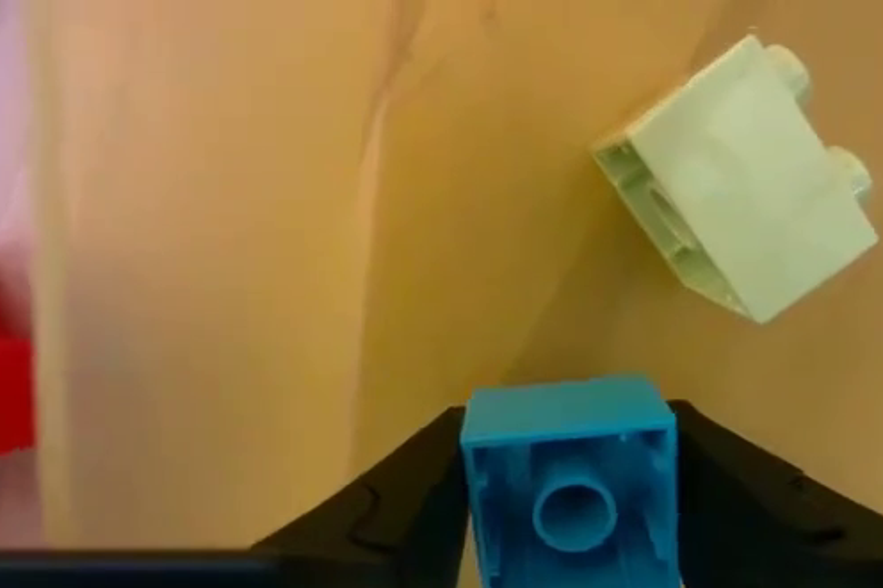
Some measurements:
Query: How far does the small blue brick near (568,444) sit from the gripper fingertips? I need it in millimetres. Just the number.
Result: 19
